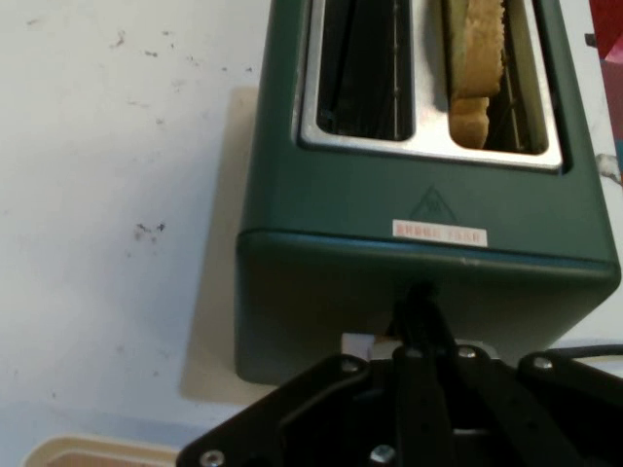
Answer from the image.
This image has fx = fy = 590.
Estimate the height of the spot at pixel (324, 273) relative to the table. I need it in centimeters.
The spot at pixel (324, 273) is 14.8cm above the table.
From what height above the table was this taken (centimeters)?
The camera is 31.6cm above the table.
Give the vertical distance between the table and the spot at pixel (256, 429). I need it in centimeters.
The spot at pixel (256, 429) is 19.9cm above the table.
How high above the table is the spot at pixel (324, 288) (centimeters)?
The spot at pixel (324, 288) is 13.8cm above the table.
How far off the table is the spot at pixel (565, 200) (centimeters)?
Relative to the table, the height of the spot at pixel (565, 200) is 15.9cm.
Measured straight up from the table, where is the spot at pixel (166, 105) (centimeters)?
The spot at pixel (166, 105) is 0.0cm above the table.
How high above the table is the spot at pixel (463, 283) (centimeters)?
Relative to the table, the height of the spot at pixel (463, 283) is 15.1cm.
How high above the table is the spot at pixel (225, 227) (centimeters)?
Relative to the table, the height of the spot at pixel (225, 227) is 0.0cm.
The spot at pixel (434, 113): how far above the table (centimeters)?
Relative to the table, the height of the spot at pixel (434, 113) is 16.0cm.
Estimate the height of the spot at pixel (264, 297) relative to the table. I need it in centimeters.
Measured up from the table, the spot at pixel (264, 297) is at 12.5cm.
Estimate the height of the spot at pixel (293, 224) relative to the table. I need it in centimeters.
The spot at pixel (293, 224) is 15.9cm above the table.
